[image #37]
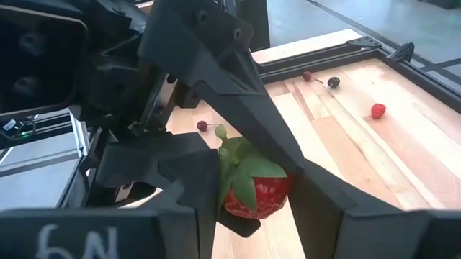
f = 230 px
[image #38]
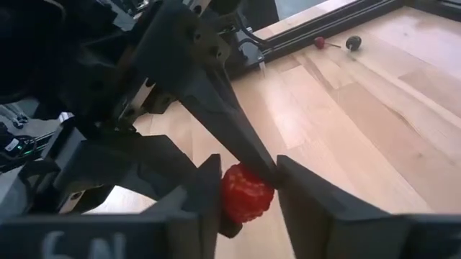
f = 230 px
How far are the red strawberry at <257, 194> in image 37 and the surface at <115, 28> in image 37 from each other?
10.4 cm.
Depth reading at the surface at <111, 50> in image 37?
11.7 cm.
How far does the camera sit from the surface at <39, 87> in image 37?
10.5 cm.
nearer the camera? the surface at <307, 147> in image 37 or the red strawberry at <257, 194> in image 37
The red strawberry at <257, 194> in image 37.
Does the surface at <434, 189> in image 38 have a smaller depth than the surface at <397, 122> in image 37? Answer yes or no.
Yes.
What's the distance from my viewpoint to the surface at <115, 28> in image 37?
11.5 cm.
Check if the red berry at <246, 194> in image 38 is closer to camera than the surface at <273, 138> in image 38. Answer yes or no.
Yes.
